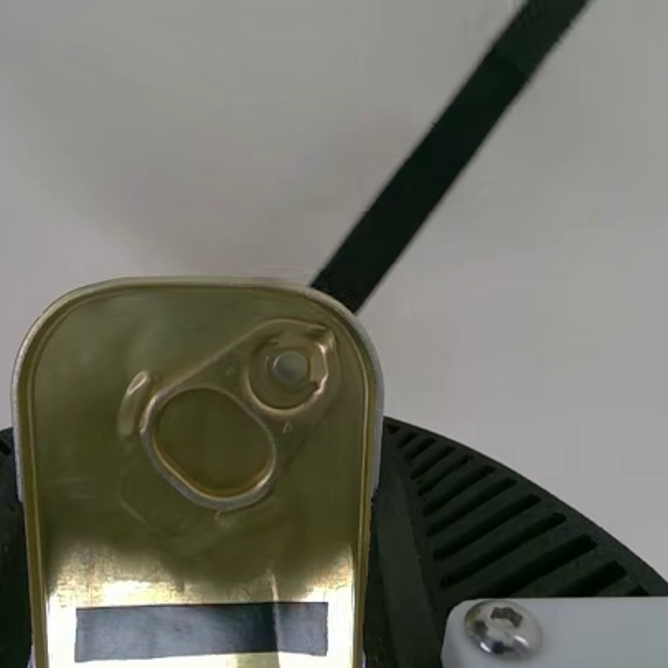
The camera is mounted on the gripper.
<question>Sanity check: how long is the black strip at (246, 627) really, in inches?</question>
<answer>approximately 1.5 inches</answer>
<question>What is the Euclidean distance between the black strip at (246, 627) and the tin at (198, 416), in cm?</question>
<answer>approximately 3.3 centimetres</answer>
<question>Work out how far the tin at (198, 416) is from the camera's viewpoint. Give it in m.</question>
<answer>approximately 0.097 metres</answer>
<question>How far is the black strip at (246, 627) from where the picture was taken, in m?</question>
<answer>approximately 0.099 metres</answer>
